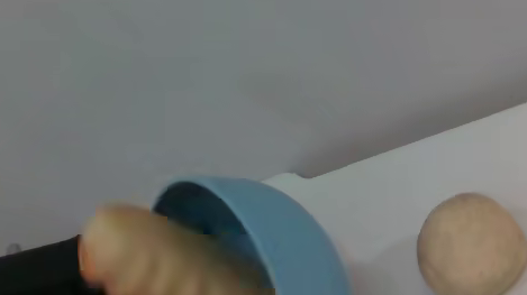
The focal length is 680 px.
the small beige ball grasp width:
59 mm.
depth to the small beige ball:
360 mm.
